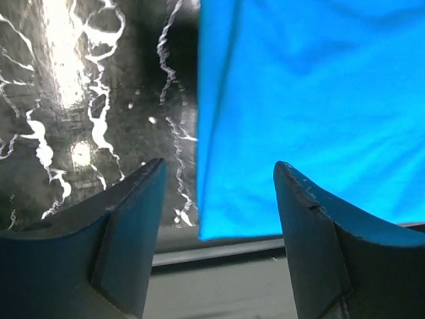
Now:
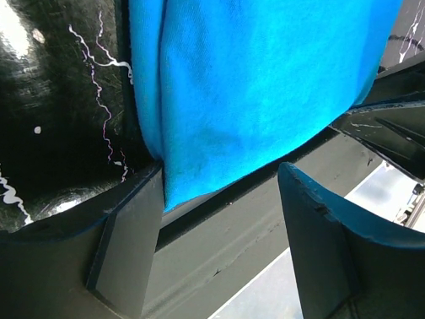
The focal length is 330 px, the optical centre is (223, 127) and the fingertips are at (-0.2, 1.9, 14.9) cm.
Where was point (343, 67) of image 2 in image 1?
[397, 171]
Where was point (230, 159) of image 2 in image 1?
[259, 214]
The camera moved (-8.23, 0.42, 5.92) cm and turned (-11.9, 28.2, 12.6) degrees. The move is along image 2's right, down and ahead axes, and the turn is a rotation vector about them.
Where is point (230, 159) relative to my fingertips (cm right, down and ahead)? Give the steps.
Same point in image 1: (259, 214)
Lens distortion: small
With the camera's turn undone = (259, 214) rotated by (11.9, -28.2, -12.6) degrees = (104, 154)
Parallax in x = 104 - 230 = -126 px
Pixels from centre = 104 - 223 = -119 px
Depth = (focal length · move right - pixels from centre · move ahead) / parallax = (330 · (-8.23) - (-119) · 5.92) / (-126) = (-2715.9 - (-704.48)) / (-126) = -2011.42 / (-126) = 16.0 cm
Right of the camera = (x - centre x) · depth / focal length = (230 - 223) · 16.0 / 330 = 0.3 cm
Down from the camera = (y - centre y) · depth / focal length = (159 - 127) · 16.0 / 330 = 1.6 cm
From the fingertips = (right, down, depth) - fingertips = (0.3, 1.6, 16.0) - (-0.2, 1.9, 14.9) = (0.5, -0.3, 1.1) cm
Is that point where the fingertips would close? maybe
